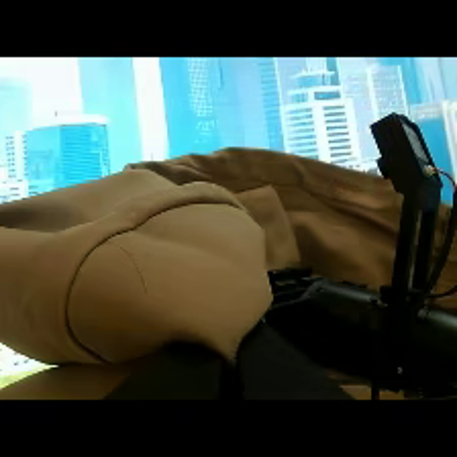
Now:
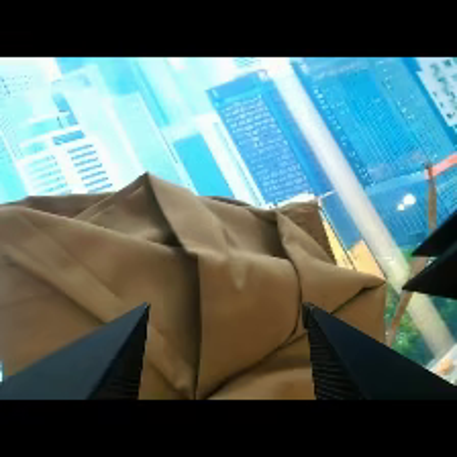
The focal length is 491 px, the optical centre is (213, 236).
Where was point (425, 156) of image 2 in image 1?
out of view
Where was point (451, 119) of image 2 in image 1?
out of view
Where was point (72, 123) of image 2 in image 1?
[333, 83]
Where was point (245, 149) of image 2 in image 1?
out of view
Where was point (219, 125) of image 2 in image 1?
out of view
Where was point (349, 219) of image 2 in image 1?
out of view
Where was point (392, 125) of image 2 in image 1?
out of view
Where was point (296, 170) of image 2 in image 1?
out of view
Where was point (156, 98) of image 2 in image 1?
[414, 76]
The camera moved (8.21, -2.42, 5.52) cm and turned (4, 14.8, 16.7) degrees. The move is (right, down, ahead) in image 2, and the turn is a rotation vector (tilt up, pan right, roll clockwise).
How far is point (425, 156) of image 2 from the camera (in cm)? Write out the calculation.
Match in image 1: out of view, so can't triangulate
Depth by eye ≈ 58.8 cm
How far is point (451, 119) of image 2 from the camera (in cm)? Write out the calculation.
Match in image 1: out of view, so can't triangulate
Depth by eye ≈ 62.0 cm
